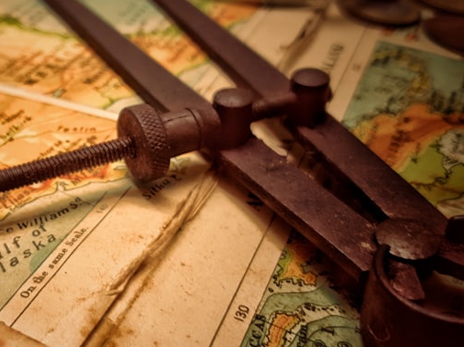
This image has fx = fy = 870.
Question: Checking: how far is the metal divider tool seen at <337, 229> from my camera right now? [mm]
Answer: 160mm

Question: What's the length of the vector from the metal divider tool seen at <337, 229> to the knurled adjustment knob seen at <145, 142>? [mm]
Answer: 40mm

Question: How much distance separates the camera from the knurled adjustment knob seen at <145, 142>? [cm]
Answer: 17.1cm

